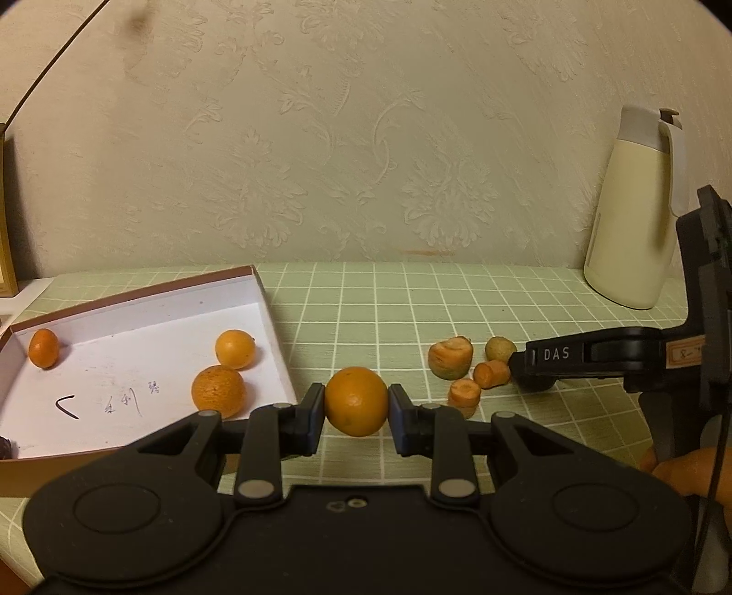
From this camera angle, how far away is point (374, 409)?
130 mm

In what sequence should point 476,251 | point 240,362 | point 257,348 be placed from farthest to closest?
1. point 476,251
2. point 257,348
3. point 240,362

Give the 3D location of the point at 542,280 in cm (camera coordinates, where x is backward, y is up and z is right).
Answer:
(-41.9, 4.0, 24.9)

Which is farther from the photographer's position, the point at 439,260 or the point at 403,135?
the point at 439,260

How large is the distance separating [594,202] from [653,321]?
0.207m

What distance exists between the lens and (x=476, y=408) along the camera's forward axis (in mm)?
228

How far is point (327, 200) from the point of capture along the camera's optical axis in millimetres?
439

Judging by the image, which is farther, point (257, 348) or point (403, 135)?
point (403, 135)

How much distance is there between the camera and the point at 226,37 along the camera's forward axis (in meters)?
0.312

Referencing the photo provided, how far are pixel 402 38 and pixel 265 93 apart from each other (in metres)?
0.188

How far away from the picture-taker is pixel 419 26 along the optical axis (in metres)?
0.313

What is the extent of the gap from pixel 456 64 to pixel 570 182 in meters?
0.236

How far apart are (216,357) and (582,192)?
0.527 m

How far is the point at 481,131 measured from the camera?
0.385 metres

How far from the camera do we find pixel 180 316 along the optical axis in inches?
13.14

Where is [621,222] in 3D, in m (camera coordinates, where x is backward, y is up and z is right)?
(-0.331, 0.112, 0.332)

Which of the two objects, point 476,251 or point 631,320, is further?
point 476,251

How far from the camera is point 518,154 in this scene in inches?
15.67

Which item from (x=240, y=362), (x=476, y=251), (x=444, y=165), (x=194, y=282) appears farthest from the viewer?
(x=476, y=251)

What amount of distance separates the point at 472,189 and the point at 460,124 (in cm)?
9.2

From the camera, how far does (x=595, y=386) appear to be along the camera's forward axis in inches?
9.69

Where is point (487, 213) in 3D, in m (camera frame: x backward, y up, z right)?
(-0.444, 0.135, 0.179)

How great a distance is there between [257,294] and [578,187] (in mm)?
471
